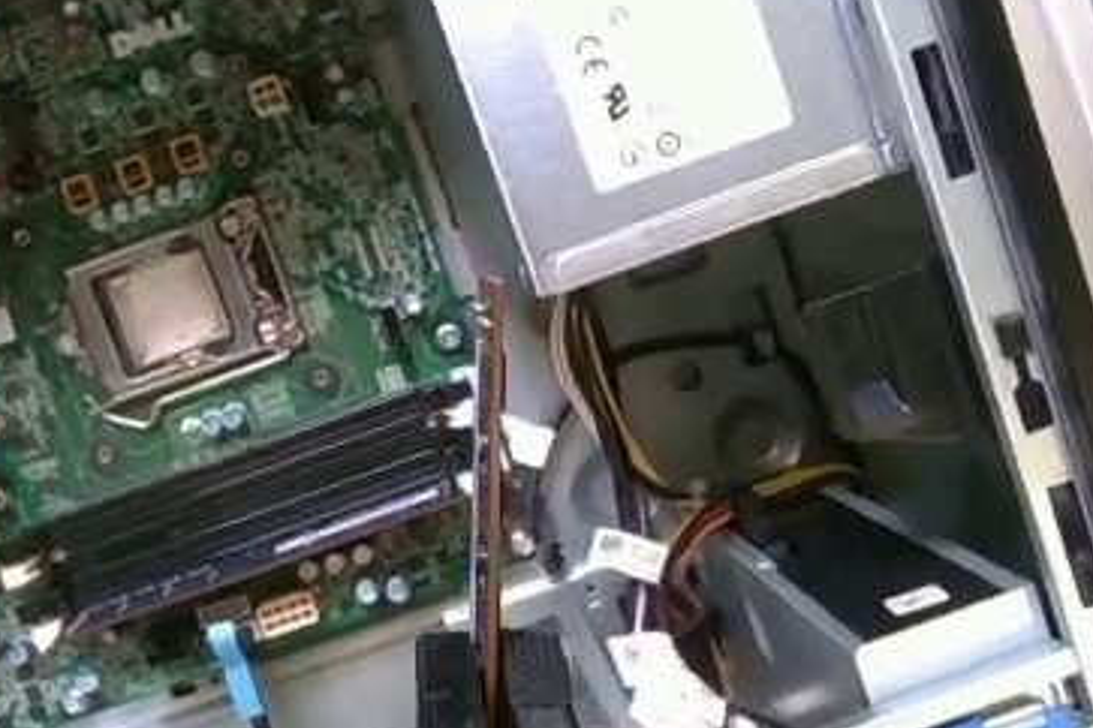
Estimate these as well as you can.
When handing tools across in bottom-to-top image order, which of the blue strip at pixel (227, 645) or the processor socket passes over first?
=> the blue strip
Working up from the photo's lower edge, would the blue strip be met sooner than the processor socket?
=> yes
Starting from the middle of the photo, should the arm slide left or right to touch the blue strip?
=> left
